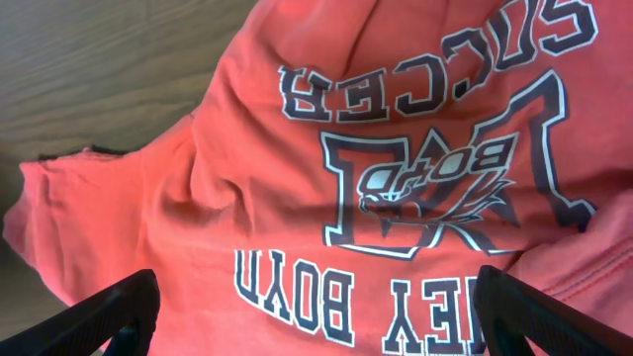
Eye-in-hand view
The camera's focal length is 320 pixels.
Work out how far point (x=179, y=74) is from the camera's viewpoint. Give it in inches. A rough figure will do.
Somewhere near 10 inches.

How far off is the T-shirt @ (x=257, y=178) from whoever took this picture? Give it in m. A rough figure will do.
Estimated at 0.22 meters.

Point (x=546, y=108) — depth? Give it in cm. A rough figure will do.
The depth is 18 centimeters.

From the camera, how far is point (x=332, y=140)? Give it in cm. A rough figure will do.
Its depth is about 21 centimeters.

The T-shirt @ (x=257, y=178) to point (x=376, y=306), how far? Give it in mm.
~112 millimeters

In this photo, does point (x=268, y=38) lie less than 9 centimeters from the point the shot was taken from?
Nope.

